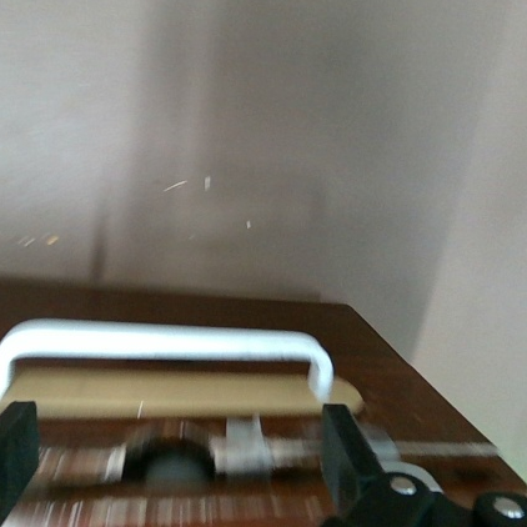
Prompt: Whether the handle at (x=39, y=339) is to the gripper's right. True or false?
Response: false

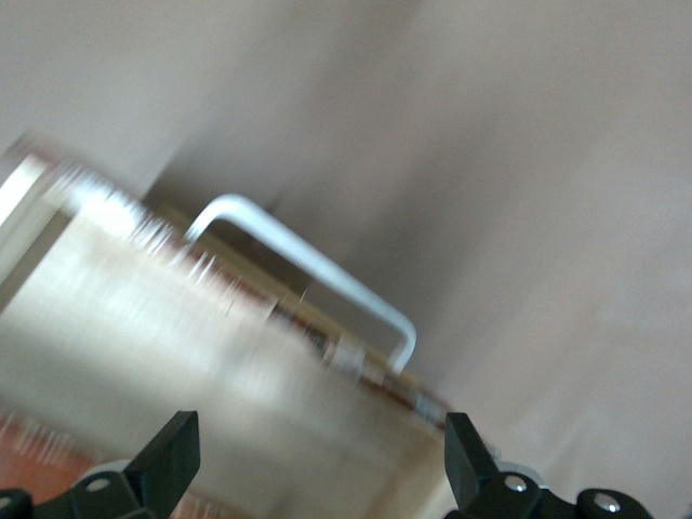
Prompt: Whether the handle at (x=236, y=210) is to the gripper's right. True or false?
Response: false

